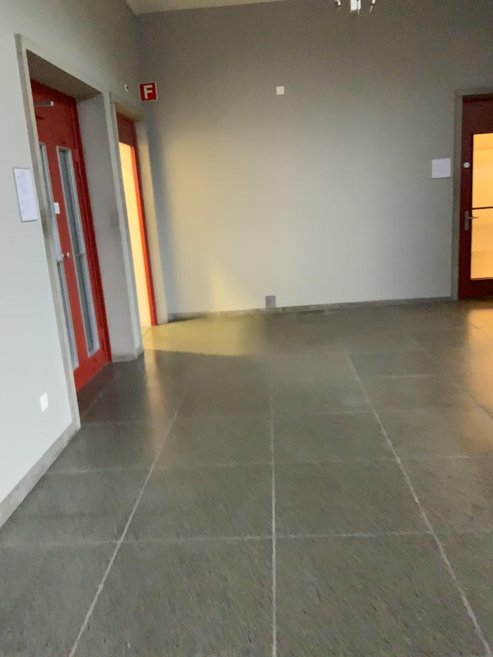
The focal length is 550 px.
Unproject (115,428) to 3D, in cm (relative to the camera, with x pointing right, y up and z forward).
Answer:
(-87, -72, 367)

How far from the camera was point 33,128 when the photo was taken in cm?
323

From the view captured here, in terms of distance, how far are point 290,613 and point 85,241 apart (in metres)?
3.60

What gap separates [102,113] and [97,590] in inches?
164

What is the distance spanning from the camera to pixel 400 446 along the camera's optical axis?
3.14 m

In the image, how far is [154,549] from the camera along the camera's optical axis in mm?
2379

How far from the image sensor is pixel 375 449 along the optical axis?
3.14 m

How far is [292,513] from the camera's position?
258 centimetres

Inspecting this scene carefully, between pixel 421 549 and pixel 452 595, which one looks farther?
pixel 421 549

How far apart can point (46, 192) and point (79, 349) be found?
1.32m

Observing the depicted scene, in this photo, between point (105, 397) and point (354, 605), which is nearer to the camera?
point (354, 605)

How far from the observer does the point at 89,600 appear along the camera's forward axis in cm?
209

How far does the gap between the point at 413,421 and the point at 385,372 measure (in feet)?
3.17

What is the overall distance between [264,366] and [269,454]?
1631 mm

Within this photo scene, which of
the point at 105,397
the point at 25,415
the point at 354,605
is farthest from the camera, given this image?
the point at 105,397

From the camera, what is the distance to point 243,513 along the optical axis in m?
2.61

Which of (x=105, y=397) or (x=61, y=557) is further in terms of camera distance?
(x=105, y=397)

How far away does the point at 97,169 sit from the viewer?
16.3ft

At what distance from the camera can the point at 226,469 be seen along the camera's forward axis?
3029 mm

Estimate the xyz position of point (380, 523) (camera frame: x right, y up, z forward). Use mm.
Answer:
(603, -906, 2457)

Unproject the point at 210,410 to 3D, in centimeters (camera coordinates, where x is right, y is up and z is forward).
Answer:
(-25, -63, 389)

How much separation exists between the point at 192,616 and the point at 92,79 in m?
4.10

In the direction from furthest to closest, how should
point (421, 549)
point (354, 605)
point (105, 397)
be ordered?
point (105, 397), point (421, 549), point (354, 605)
